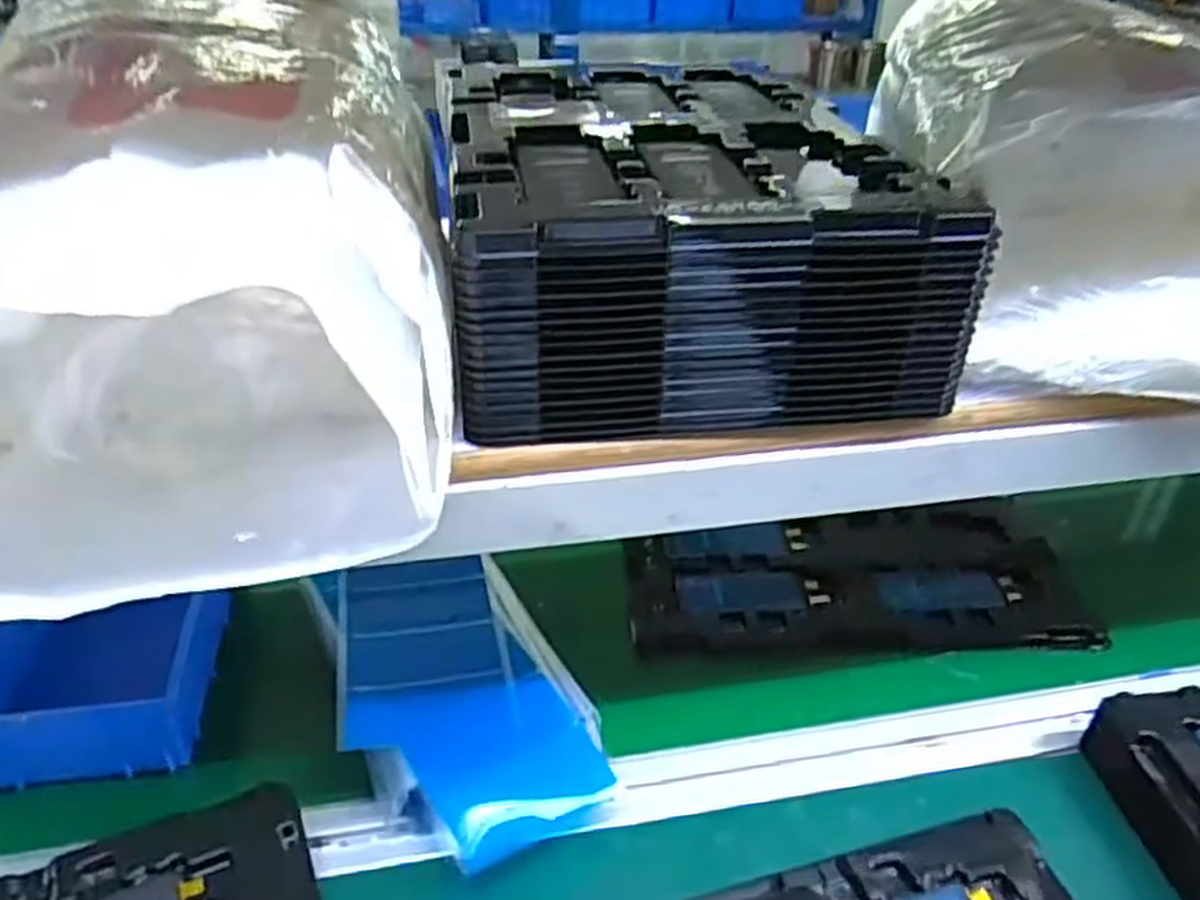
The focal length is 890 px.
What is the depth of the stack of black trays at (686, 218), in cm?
50.1
